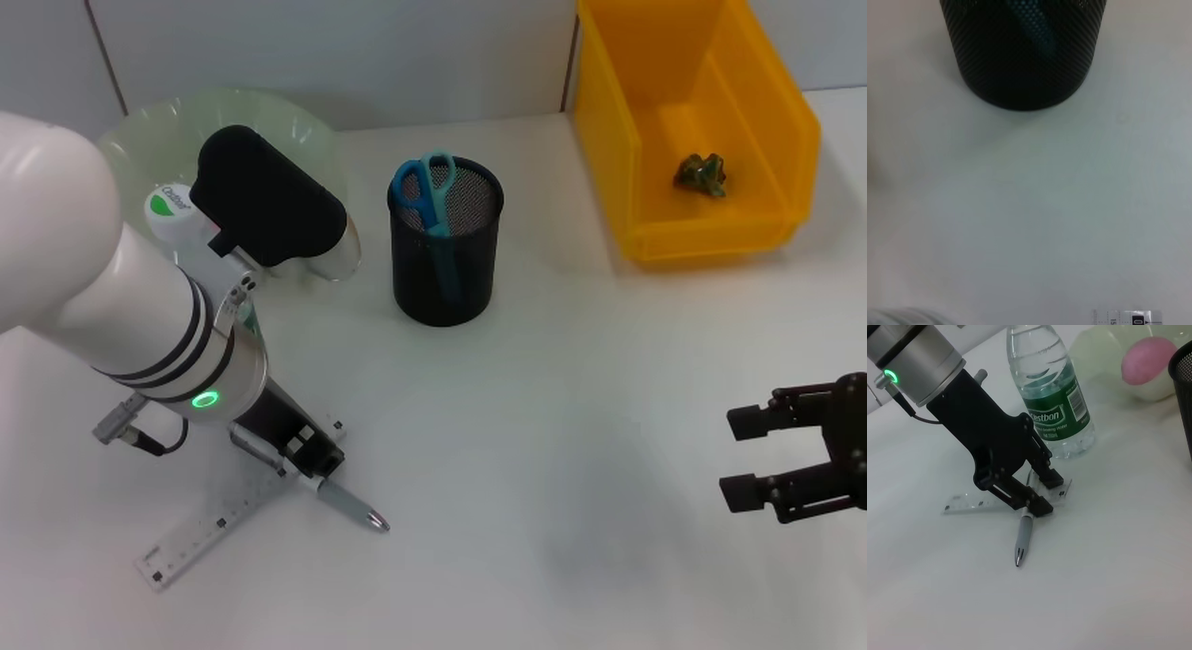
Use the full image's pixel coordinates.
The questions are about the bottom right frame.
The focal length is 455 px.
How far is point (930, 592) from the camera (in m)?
0.415
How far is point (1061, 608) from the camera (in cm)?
34.5
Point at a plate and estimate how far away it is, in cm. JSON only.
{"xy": [1122, 328], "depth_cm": 60.7}
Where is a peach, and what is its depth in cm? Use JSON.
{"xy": [1149, 360], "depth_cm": 48.0}
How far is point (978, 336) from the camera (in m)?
0.927
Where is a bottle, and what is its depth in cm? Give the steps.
Pixel: (1049, 388)
Endpoints: (1014, 383), (1070, 361)
Size in the image = sqrt((1070 - 1014)^2 + (383 - 361)^2) = 60 px
Real size ≈ 5.9 cm
Distance from the camera = focal length * real size / size in the image = 455 * 5.9 / 60 = 44.7 cm
